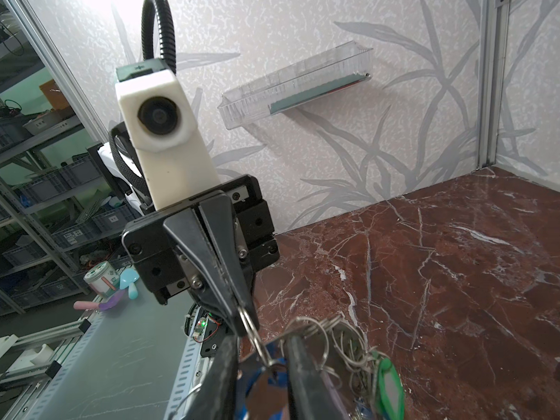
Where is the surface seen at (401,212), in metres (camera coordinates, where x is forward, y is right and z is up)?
(0.648, 0.313, -0.008)

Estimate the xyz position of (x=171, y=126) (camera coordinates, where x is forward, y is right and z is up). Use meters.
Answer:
(0.129, -0.062, 0.044)

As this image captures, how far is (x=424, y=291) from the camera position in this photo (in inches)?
17.76

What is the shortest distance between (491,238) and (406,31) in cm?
48.2

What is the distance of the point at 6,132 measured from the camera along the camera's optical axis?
5.491ft

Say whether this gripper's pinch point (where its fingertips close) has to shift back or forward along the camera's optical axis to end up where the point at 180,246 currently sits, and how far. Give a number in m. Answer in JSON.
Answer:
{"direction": "forward", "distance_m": 0.040}

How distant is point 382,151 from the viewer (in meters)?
0.73

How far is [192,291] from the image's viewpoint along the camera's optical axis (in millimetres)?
172

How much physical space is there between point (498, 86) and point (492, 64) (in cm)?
5.3

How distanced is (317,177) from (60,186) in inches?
93.84

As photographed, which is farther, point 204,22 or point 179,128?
point 204,22

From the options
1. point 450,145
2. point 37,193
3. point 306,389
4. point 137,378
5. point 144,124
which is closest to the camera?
point 306,389

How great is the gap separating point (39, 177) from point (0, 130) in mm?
413

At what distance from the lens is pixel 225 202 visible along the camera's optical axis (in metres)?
0.15

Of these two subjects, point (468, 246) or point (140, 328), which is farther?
point (140, 328)

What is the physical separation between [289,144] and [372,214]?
300 mm

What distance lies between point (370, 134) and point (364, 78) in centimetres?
18.8

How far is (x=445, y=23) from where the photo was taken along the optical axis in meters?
0.61

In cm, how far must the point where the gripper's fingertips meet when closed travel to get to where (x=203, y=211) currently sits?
8.3

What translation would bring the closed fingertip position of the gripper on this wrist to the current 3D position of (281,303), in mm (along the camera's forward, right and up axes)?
(431, 11, -142)

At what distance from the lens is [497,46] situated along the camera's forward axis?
0.61 m

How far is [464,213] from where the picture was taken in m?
0.58

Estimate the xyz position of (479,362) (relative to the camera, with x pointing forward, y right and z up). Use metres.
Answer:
(0.345, 0.268, -0.193)

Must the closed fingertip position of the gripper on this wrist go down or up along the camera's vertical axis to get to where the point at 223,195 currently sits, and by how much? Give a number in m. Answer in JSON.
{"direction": "up", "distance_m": 0.060}

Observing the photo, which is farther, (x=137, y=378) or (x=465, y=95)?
(x=465, y=95)

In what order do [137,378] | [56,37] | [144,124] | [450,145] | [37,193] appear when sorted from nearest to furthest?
[144,124]
[137,378]
[56,37]
[450,145]
[37,193]

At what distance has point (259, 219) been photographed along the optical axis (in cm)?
19.1
